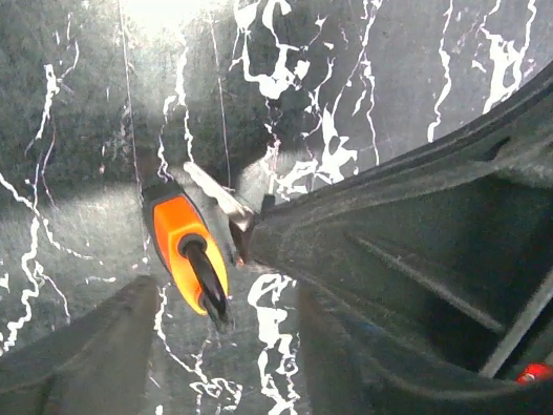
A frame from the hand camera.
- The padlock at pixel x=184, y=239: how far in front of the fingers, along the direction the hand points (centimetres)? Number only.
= 2.3
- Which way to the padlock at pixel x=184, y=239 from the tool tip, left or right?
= left
